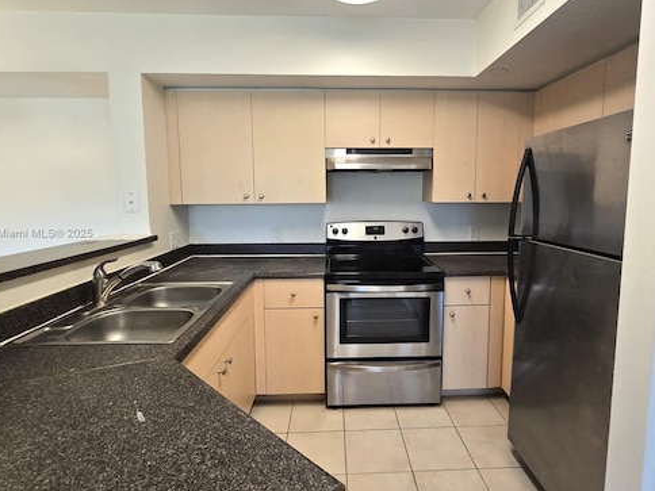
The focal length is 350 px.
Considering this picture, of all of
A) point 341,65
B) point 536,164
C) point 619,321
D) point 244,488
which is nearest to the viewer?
point 244,488

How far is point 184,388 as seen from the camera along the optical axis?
37.5 inches

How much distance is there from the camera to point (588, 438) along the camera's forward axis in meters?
1.25

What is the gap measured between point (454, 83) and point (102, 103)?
2702 millimetres

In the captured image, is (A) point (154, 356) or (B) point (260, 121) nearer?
(A) point (154, 356)

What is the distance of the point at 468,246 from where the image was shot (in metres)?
2.78

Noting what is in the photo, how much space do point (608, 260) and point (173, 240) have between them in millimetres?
2513

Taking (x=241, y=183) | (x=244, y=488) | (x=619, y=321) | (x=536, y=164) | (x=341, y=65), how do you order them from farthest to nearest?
(x=241, y=183) > (x=341, y=65) > (x=536, y=164) > (x=619, y=321) > (x=244, y=488)

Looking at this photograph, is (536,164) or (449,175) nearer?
(536,164)

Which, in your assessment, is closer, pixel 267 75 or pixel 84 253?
pixel 84 253

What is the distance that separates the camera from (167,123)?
8.10 feet

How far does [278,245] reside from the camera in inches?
111

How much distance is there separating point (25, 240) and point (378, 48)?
10.1 feet

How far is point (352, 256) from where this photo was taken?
2.65 m

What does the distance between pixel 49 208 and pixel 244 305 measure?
79.5 inches

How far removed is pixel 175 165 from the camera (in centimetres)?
249

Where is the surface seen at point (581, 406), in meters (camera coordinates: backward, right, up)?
(-1.28, 0.96, -0.61)

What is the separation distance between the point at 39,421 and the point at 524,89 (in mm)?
2949

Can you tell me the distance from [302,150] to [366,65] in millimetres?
691

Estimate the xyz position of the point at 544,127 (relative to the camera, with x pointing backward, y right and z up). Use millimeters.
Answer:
(-2250, 1481, 804)

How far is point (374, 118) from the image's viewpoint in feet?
7.88

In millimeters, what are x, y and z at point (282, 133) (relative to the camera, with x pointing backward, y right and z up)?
(-2434, -303, 786)

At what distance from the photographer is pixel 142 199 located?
225cm
